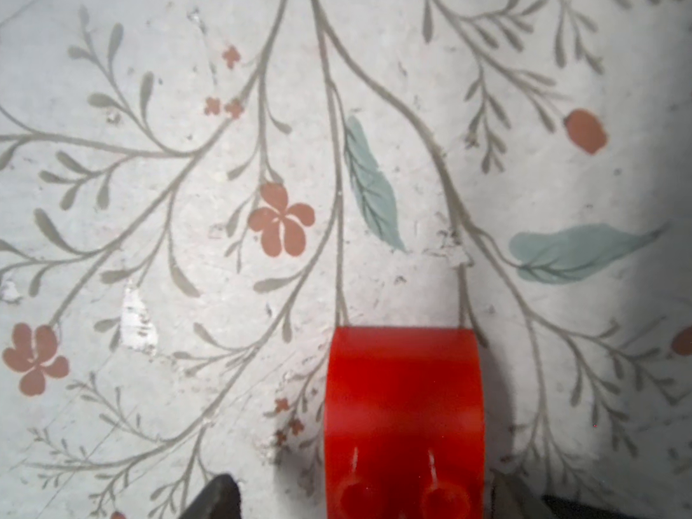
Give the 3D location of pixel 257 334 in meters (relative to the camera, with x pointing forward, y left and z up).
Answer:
(0.104, 0.021, -0.017)

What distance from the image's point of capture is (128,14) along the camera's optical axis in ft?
0.306

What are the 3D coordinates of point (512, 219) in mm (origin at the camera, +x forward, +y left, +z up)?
(90, -36, 8)

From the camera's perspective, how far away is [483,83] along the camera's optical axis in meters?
0.086

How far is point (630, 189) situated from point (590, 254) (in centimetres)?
1.5

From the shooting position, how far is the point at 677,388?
92mm

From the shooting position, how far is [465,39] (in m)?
0.085

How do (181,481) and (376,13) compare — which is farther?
(181,481)

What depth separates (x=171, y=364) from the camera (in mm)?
109

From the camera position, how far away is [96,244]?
0.105 metres

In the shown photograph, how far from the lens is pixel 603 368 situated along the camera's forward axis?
0.094 metres

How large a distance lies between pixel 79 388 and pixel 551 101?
0.422ft

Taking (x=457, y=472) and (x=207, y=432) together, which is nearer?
(x=457, y=472)

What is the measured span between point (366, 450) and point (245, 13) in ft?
0.282

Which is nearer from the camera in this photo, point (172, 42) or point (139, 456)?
point (172, 42)

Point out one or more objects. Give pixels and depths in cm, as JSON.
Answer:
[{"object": "lone red curved brick", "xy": [402, 405], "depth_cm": 8.4}]

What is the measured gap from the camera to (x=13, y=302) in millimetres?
111

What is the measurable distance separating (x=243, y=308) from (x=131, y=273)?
28 mm
